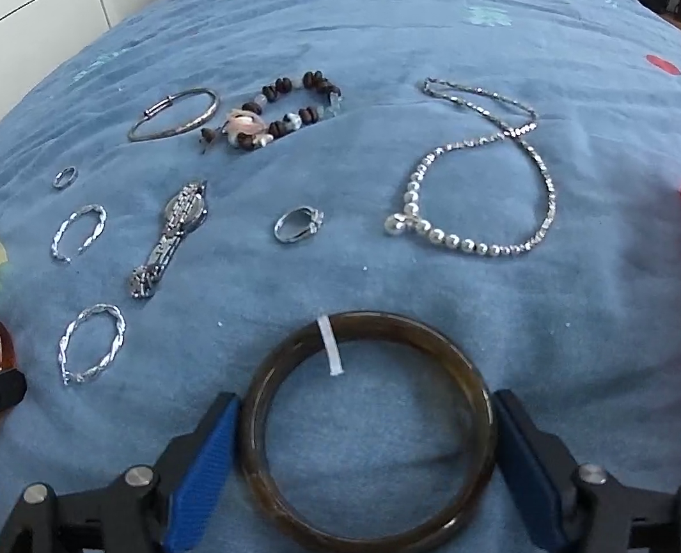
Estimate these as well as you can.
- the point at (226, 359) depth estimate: 126 millimetres
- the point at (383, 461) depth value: 98 millimetres
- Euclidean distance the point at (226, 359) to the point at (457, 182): 113 millimetres
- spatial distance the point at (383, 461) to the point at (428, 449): 13 millimetres
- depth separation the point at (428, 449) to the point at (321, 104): 117 millimetres
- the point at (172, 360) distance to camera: 130 millimetres
